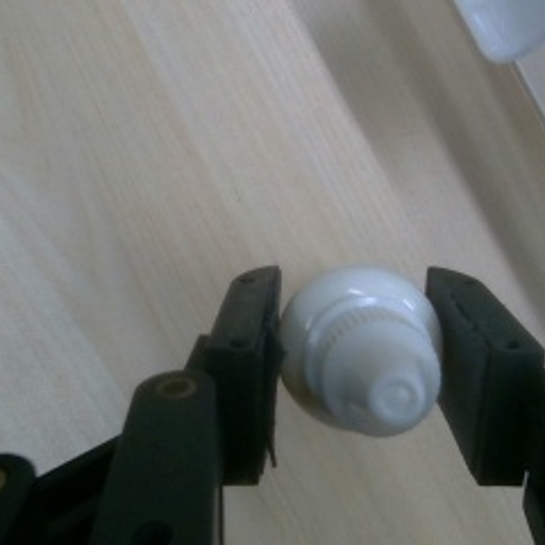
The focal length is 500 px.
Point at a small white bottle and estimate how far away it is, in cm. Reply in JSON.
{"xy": [357, 323], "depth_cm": 7.9}
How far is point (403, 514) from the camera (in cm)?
16.2
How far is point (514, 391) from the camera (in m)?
0.07
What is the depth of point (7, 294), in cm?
15.1
